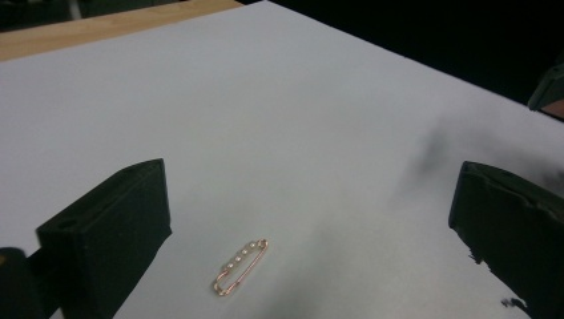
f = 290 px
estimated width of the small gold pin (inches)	0.4
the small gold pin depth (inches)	6.4
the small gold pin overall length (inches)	1.5
